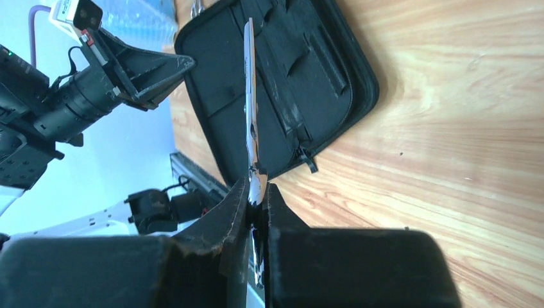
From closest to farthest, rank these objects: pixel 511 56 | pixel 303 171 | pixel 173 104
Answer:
pixel 511 56 → pixel 303 171 → pixel 173 104

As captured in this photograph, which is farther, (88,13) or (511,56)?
(88,13)

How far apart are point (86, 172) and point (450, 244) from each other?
0.85 m

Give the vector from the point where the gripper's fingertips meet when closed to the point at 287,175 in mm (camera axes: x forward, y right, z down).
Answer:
(168, 26, 9)

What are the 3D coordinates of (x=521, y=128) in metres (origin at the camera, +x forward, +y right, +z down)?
(0.132, 0.122, -0.012)

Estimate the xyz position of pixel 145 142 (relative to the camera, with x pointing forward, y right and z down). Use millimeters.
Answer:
(823, -372, -29)

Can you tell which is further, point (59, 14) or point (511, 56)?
point (59, 14)

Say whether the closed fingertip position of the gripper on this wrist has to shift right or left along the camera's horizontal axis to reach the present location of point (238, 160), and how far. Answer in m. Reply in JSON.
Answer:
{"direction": "left", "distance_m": 0.030}

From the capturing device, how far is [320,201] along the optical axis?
0.896ft

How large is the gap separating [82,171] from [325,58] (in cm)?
78.5

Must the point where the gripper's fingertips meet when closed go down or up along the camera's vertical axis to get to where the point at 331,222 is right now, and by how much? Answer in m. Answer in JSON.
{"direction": "down", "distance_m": 0.049}

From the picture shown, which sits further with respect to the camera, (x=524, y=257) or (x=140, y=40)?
(x=140, y=40)

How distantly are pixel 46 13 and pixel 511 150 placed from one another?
2.905 ft

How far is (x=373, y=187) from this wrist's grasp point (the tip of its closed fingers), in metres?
0.11

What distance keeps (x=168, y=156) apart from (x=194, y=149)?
284mm

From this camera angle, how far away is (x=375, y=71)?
0.638 ft

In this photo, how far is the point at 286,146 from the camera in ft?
0.94

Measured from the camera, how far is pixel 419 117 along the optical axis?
0.569 feet

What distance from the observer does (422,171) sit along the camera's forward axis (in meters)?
0.18

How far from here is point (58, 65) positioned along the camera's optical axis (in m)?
0.68

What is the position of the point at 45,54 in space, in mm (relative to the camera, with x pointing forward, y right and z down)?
(659, -543, -236)

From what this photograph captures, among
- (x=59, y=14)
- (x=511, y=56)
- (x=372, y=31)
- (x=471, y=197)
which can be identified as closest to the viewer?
(x=511, y=56)

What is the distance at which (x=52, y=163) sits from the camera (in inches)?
28.10

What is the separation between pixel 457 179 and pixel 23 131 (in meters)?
0.44

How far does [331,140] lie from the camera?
9.35 inches

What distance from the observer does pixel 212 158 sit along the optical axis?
0.53m

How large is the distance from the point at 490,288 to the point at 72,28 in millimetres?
454
